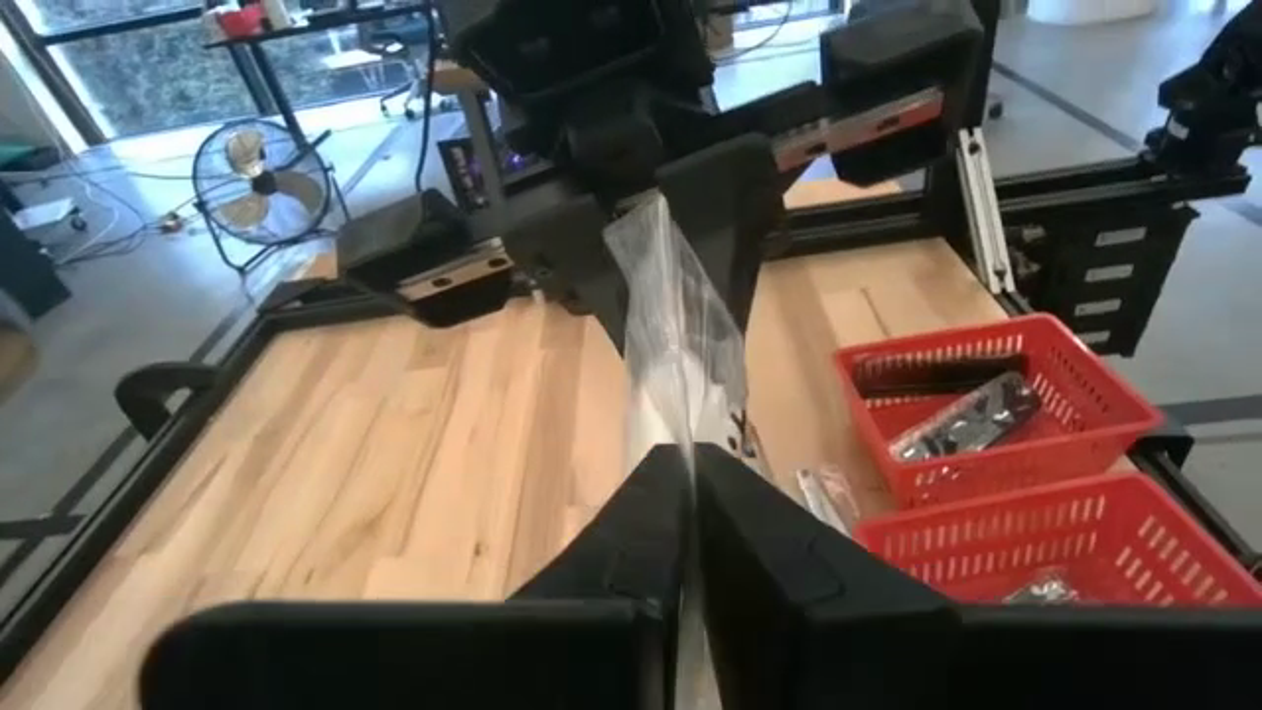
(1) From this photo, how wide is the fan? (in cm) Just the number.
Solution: 59
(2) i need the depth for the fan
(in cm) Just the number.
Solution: 303
